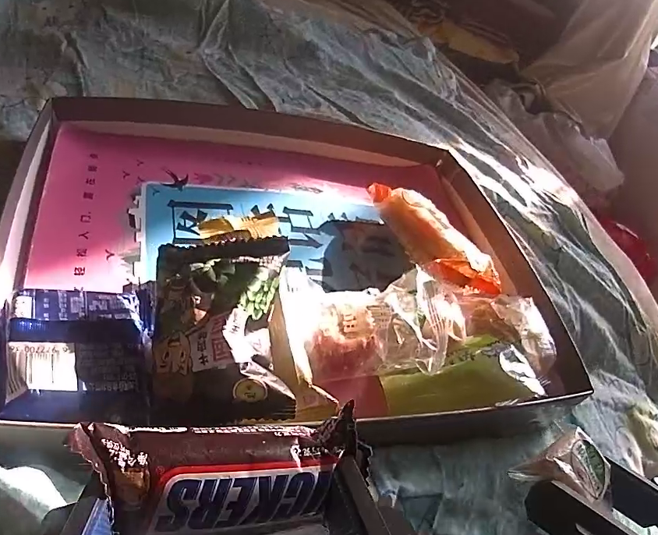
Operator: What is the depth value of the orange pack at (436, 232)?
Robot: 264 mm
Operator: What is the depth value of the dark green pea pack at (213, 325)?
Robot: 155 mm
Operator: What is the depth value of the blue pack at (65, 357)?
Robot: 148 mm
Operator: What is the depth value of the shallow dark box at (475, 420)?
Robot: 202 mm
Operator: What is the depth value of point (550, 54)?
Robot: 1575 mm
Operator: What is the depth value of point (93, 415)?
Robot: 141 mm
